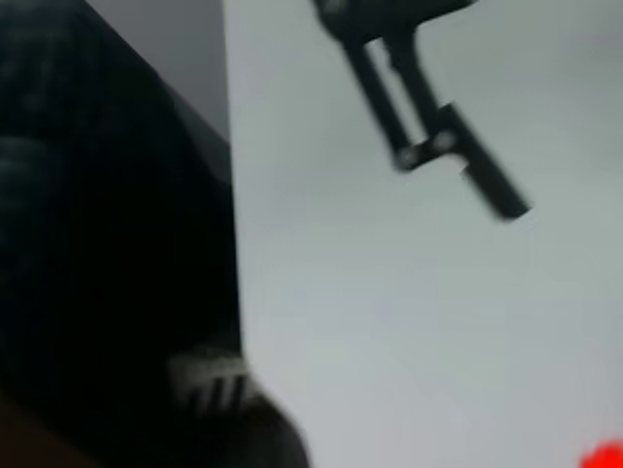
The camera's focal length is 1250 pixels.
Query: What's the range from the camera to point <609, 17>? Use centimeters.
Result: 47.8
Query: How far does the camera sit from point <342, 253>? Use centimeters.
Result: 48.9
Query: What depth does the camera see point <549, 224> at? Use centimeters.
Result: 44.2
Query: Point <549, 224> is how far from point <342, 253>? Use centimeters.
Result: 8.7
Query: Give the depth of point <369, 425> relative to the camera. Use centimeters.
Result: 44.0
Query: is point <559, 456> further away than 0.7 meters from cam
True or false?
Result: false
